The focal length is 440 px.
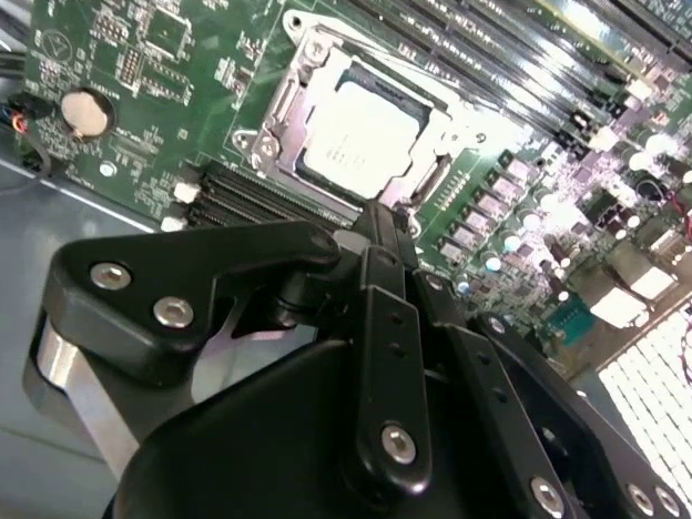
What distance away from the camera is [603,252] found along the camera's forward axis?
22.8 cm

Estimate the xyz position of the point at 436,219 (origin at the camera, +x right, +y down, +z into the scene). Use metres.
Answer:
(0.046, -0.021, 0.222)

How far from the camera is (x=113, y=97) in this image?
0.20 m

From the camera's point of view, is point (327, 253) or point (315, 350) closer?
point (315, 350)

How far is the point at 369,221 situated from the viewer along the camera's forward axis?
0.488 ft

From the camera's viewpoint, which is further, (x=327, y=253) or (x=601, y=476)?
(x=327, y=253)

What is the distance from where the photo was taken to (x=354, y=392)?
7.2 cm

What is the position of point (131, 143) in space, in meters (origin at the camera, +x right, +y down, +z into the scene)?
(-0.102, -0.055, 0.207)

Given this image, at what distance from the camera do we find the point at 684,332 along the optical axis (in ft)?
0.64

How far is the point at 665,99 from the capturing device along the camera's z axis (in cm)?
18.7

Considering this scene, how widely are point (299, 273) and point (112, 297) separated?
0.04 meters

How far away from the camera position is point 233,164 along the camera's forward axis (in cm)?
21.1

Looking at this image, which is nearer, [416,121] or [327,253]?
[327,253]

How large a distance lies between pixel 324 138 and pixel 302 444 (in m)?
0.15

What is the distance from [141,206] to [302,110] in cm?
10.0

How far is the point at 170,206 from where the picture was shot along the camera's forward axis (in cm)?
20.3

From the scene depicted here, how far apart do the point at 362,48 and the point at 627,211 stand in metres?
0.15
